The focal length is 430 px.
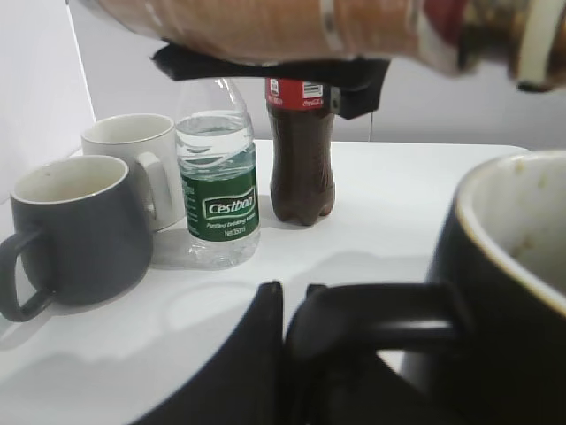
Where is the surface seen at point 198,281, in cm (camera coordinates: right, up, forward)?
(-6.5, -6.4, 33.4)

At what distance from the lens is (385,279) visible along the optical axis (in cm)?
33.3

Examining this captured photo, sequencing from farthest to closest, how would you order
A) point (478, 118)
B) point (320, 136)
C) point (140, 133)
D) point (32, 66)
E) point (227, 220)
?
point (478, 118) → point (32, 66) → point (140, 133) → point (320, 136) → point (227, 220)

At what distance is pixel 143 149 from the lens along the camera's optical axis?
1.179ft

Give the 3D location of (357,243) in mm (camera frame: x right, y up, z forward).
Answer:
(64, -39, 375)

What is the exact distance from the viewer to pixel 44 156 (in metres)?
0.522

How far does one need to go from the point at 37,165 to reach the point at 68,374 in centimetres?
32.7

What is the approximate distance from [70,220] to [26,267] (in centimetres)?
5.3

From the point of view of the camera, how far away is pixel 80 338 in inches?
11.25

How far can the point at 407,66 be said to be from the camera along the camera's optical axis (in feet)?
1.817

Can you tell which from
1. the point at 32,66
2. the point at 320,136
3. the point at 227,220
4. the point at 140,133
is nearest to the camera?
the point at 227,220

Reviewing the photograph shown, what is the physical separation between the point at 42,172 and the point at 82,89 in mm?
321

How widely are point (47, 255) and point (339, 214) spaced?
0.246 meters

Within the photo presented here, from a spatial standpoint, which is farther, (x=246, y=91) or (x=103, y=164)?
(x=246, y=91)

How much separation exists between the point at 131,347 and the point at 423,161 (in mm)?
383

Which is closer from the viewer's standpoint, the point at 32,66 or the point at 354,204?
the point at 354,204

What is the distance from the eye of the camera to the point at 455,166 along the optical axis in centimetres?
50.6

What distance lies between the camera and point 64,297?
302 mm

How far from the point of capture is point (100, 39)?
582 mm

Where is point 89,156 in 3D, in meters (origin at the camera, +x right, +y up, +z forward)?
(-0.150, 0.032, 0.339)

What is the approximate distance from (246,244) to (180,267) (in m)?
0.056

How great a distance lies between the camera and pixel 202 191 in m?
0.315

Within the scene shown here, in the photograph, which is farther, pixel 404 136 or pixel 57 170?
pixel 404 136
